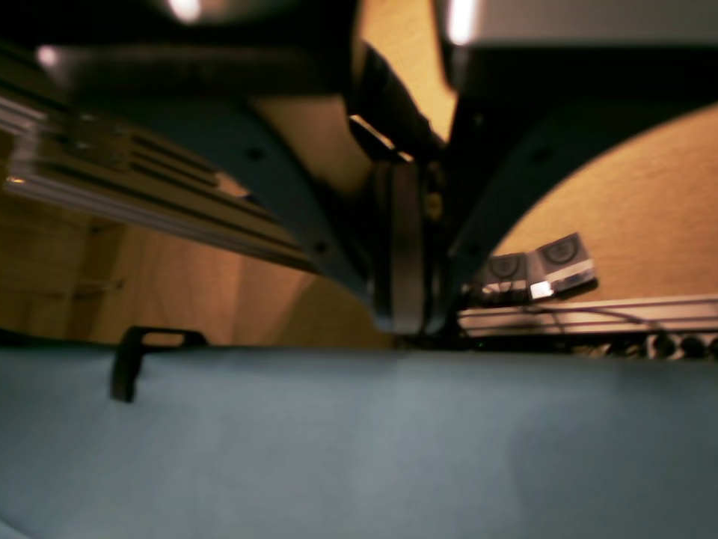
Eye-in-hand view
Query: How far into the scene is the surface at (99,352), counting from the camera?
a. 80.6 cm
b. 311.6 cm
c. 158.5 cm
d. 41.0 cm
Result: d.
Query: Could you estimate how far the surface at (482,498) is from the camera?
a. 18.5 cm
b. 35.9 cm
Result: a.
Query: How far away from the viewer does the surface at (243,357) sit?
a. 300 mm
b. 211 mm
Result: a.
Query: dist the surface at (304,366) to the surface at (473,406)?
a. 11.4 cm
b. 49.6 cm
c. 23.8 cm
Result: a.
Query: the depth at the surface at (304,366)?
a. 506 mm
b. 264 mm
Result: b.
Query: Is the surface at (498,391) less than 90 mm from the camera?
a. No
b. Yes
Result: a.
